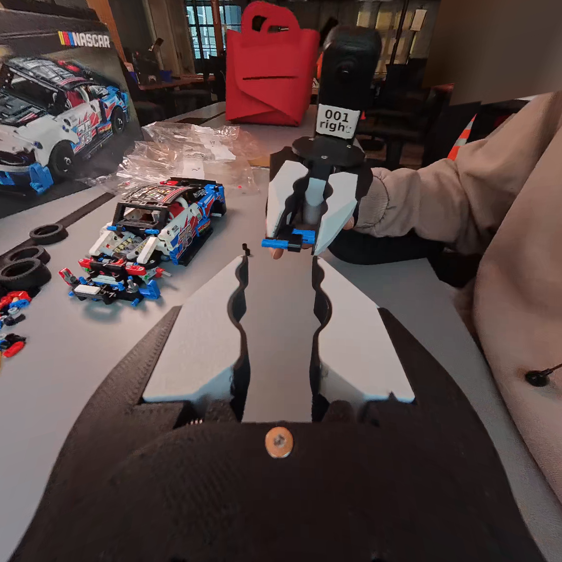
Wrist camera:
Query: Report the depth value at the surface at (138,76). [cm] Round it. Format: JSON
Result: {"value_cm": 234}
Query: Report the depth value at the surface at (419,170). [cm] Round it. Format: JSON
Result: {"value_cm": 35}
Query: Report the depth value at the surface at (259,445). [cm] Round it. Format: JSON
Result: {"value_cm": 5}
Query: Report the depth value at the surface at (126,143). [cm] Round it. Format: JSON
Result: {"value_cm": 56}
Query: Report the depth value at the surface at (216,63). [cm] Round it. Format: JSON
Result: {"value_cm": 248}
